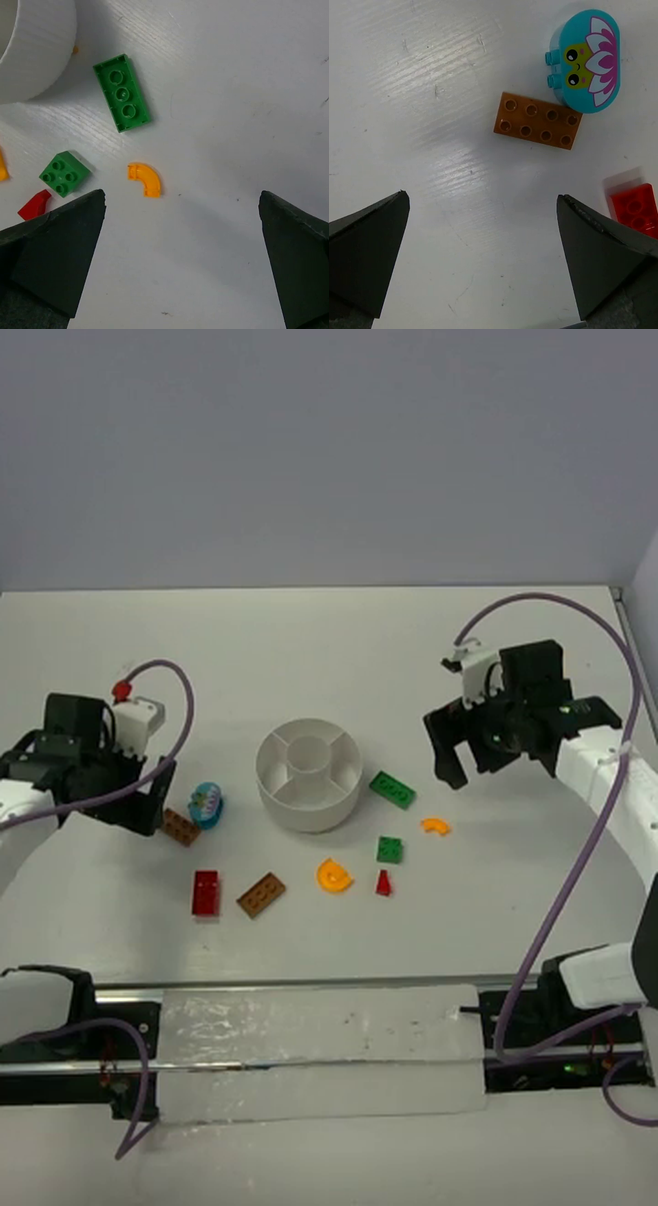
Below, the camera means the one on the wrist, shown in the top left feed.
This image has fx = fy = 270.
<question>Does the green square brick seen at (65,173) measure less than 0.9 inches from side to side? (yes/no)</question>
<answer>No.</answer>
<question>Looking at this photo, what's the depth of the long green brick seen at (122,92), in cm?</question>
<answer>24.9 centimetres.</answer>
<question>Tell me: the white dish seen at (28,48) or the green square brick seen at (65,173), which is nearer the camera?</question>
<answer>The white dish.</answer>
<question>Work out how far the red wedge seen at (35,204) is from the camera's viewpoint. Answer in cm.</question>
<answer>26.9 centimetres.</answer>
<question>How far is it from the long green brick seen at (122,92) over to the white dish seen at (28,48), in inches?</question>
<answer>3.3 inches.</answer>
